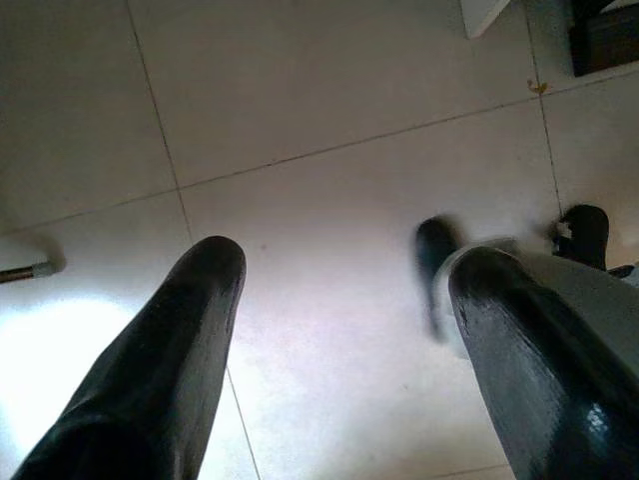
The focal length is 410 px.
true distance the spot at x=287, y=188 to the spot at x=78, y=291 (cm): 40
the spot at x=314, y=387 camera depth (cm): 66
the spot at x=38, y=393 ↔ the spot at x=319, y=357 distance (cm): 50
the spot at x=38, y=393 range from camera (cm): 71
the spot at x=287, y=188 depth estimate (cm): 62
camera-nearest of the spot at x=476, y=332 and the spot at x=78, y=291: spot at x=476, y=332
